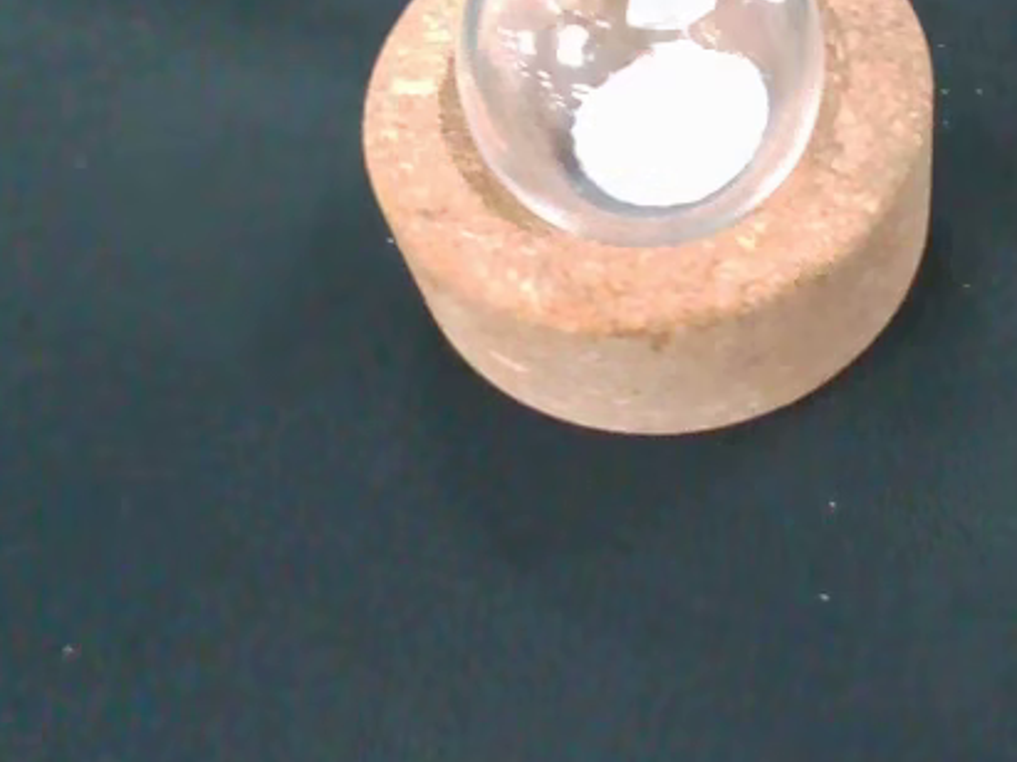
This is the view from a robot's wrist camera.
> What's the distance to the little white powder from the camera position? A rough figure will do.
In camera coordinates, the little white powder has a depth of 19 cm.
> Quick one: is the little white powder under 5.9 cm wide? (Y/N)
Y
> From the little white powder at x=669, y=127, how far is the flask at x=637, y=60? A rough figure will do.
The vector from the little white powder to the flask has a length of 1 cm.
